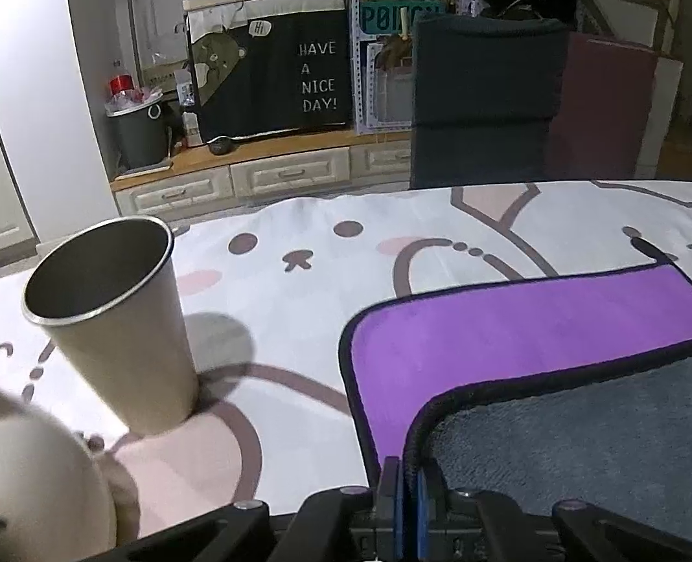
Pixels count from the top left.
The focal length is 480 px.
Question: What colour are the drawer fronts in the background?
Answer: Off-white

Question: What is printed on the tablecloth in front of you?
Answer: It has cartoon animal shapes with brown outlines and pink patches on a white background.

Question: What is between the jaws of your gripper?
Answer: The black edge of a cloth

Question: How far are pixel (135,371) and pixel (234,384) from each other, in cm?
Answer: 7.4

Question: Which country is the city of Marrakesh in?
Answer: Morocco

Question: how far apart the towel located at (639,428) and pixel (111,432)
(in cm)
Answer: 29.1

